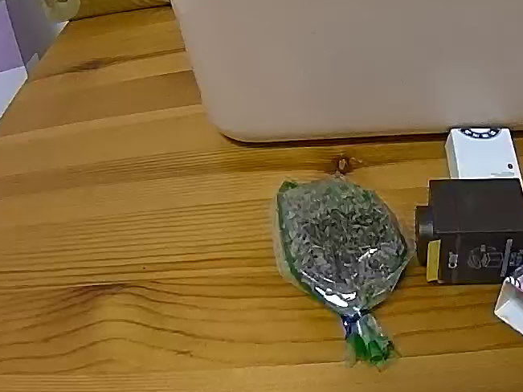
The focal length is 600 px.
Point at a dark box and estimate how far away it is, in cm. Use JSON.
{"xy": [472, 225], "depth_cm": 23.0}
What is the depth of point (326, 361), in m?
0.232
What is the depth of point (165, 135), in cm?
34.4
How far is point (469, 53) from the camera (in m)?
0.267
